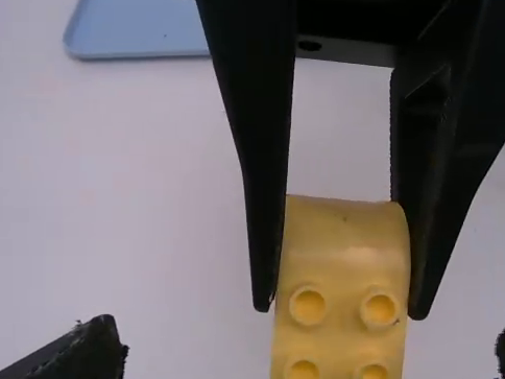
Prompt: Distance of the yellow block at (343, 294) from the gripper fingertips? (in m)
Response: 0.014 meters.

